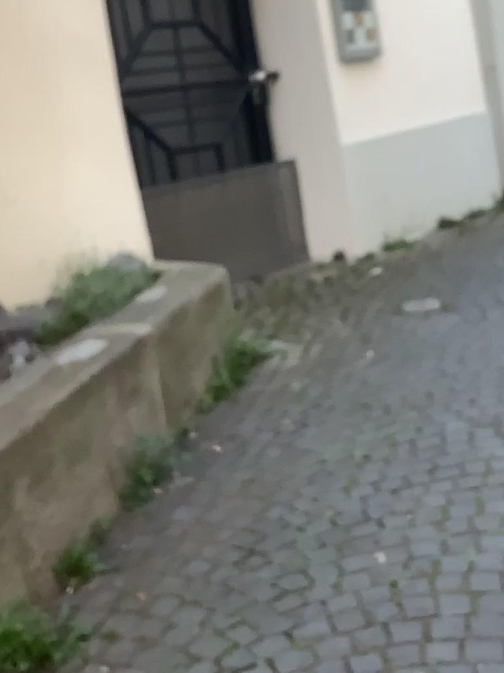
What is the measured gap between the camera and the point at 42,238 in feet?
14.2

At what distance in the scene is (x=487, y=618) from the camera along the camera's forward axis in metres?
2.24

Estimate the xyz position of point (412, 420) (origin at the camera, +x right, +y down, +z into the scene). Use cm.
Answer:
(51, 26, 340)

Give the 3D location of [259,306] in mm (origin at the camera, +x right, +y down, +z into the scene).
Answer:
(37, -136, 4903)

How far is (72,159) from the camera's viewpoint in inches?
174

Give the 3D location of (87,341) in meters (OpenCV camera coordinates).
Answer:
(-0.50, 0.01, 3.26)

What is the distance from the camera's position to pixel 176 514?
2987mm

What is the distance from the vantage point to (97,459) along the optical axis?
2.99m

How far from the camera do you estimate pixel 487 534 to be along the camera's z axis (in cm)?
259

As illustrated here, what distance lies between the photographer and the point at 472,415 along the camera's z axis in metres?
3.36

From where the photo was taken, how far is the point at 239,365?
13.1 feet

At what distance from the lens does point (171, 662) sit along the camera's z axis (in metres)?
2.28

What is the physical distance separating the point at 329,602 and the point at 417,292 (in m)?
2.66
